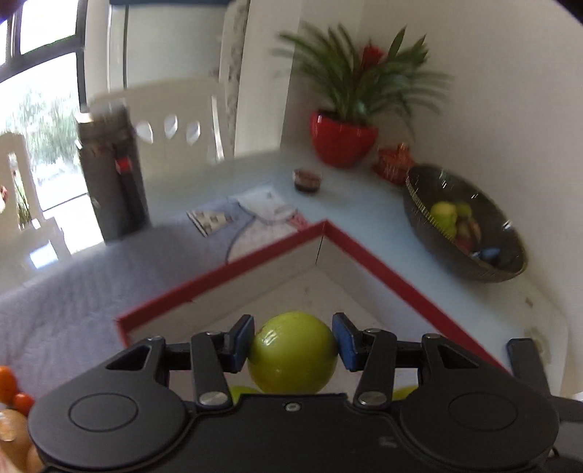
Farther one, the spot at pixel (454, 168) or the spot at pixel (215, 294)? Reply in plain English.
The spot at pixel (454, 168) lies farther out.
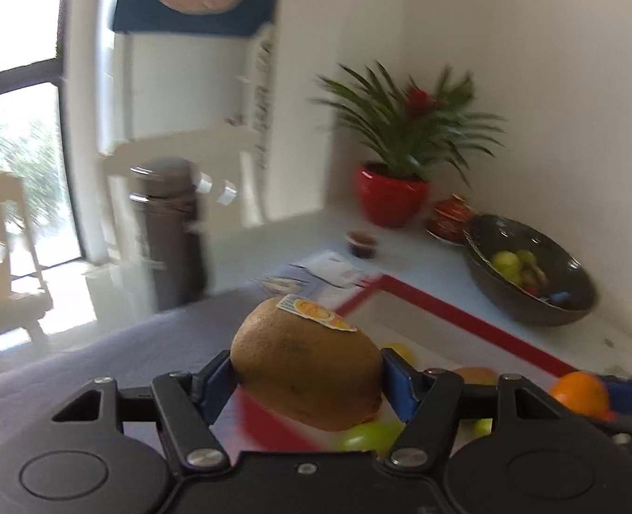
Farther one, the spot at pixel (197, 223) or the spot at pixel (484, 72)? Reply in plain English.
The spot at pixel (484, 72) lies farther out.
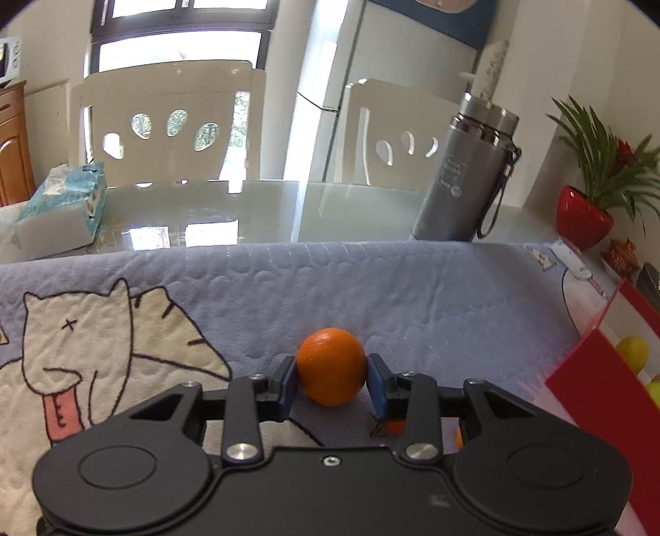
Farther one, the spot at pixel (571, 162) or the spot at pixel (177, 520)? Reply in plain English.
The spot at pixel (571, 162) lies farther out.
